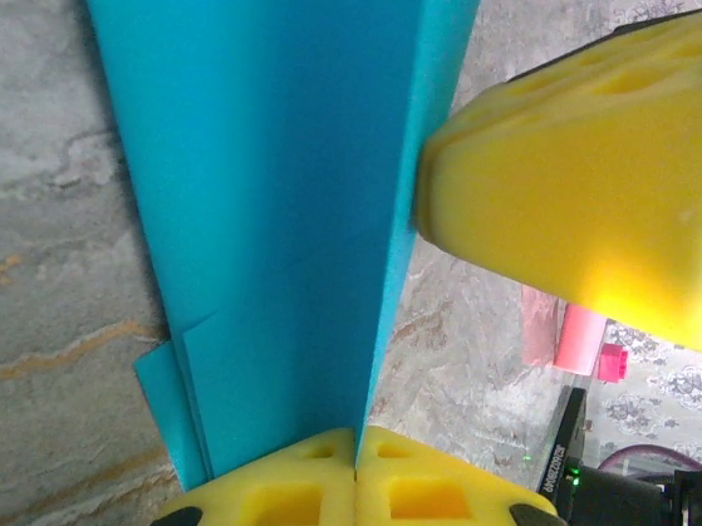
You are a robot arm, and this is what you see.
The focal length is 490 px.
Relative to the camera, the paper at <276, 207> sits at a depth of 70 mm.
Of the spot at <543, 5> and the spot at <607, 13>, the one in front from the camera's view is the spot at <543, 5>.
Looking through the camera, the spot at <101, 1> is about 53 mm away.
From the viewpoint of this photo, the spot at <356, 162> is 68 mm away.
